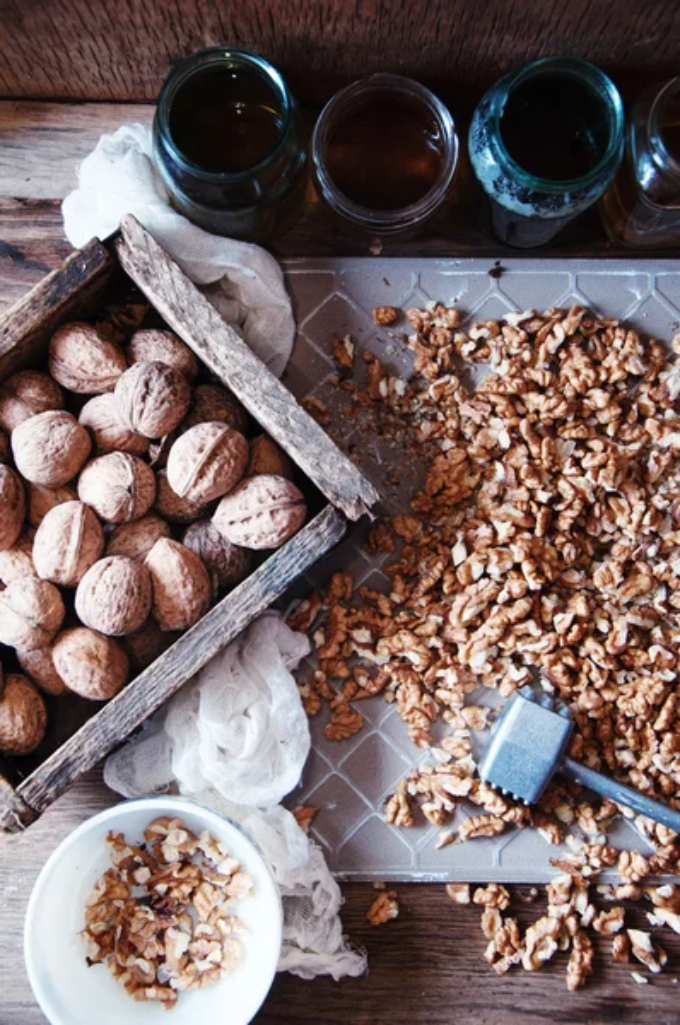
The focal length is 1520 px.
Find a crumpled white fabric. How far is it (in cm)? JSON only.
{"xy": [248, 779], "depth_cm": 72.3}
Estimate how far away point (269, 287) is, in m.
0.741
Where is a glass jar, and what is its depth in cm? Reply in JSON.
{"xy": [231, 144], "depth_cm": 72.6}
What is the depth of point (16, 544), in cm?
69.8
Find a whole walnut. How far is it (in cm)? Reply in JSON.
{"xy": [178, 585], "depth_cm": 67.6}
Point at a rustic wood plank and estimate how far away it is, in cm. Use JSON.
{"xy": [181, 660], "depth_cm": 66.9}
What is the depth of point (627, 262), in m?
0.763
